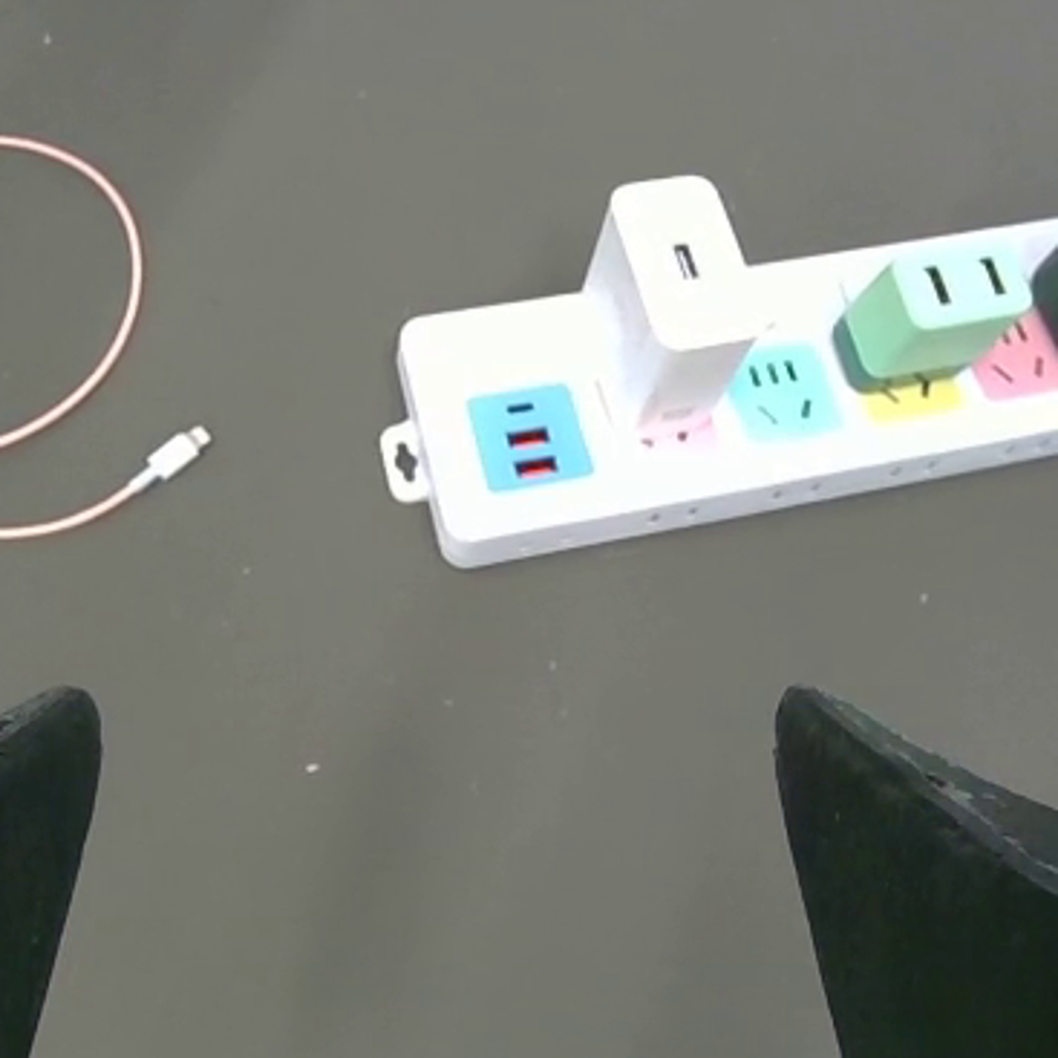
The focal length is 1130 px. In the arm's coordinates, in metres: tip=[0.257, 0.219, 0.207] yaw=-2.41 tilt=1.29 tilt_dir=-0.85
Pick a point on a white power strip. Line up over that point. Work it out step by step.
White power strip: pixel (517, 454)
Spot straight below the gripper: (400, 901)
Gap right in the picture: about 0.031 m
Gap up in the picture: about 0.129 m
Picture right, in the arm's axes = (cos(yaw), sin(yaw)) = (cos(-2.41), sin(-2.41)) = (-0.744, -0.668)
Picture up, in the arm's axes = (-sin(yaw), cos(yaw)) = (0.668, -0.744)
Move = gap right * picture right + gap up * picture up = 0.031 * (-0.744, -0.668) + 0.129 * (0.668, -0.744) = (0.063, -0.117) m
New position = tip + move = (0.257, 0.219) + (0.063, -0.117) = (0.320, 0.102) m
Length of the move = sqrt(0.063^2 + (-0.117)^2) = 0.133 m
Lined up before the move (within 0.02 m)? 0.133 >= 0.02, so no
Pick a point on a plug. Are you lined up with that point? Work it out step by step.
Plug: pixel (667, 275)
Spot straight below the gripper: (400, 901)
Gap right in the picture: about 0.066 m
Gap up in the picture: about 0.154 m
Picture right, in the arm's axes = (cos(yaw), sin(yaw)) = (cos(-2.41), sin(-2.41)) = (-0.744, -0.668)
Picture up, in the arm's axes = (-sin(yaw), cos(yaw)) = (0.668, -0.744)
Move = gap right * picture right + gap up * picture up = 0.066 * (-0.744, -0.668) + 0.154 * (0.668, -0.744) = (0.054, -0.159) m
New position = tip + move = (0.257, 0.219) + (0.054, -0.159) = (0.311, 0.060) m
Length of the move = sqrt(0.054^2 + (-0.159)^2) = 0.168 m
Lined up (within 0.02 m)? 0.168 >= 0.02, so no
